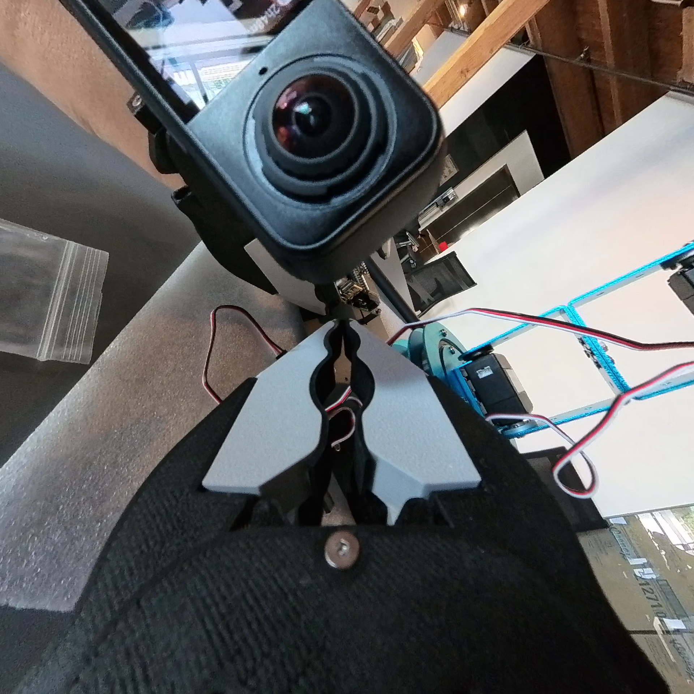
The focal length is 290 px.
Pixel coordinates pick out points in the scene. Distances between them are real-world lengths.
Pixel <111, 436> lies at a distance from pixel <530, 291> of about 298.1cm.
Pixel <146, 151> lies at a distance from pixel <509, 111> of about 600.8cm.
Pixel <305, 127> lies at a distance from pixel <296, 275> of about 2.7cm.
